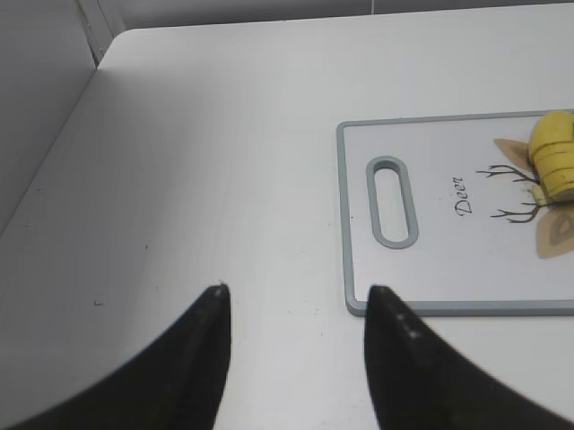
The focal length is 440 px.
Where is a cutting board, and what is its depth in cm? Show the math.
Pixel: (453, 248)
Edges: (342, 223), (545, 213)
Apparent span = sqrt((545 - 342)^2 + (223 - 213)^2) = 203 px
True span: about 17.6 cm
Distance from the camera = focal length * true span / apparent span = 440 * 17.6 / 203 = 38.1 cm
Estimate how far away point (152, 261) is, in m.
0.397
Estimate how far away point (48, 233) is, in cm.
42.9
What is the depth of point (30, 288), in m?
0.390
